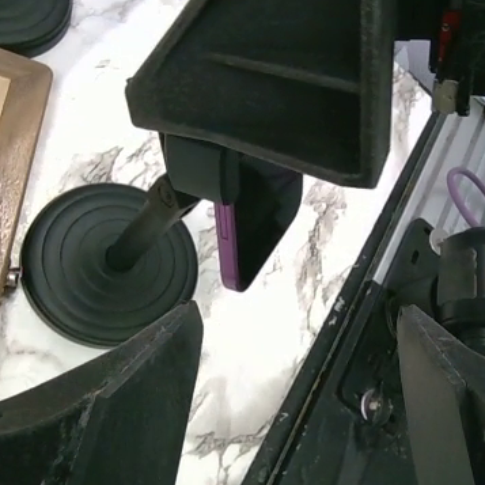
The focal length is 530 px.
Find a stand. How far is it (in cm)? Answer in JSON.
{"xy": [108, 252], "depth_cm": 34.5}
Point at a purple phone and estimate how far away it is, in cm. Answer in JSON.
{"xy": [253, 224], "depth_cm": 21.3}
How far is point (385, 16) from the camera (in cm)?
10.2
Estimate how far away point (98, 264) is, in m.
0.34
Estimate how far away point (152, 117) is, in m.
0.15
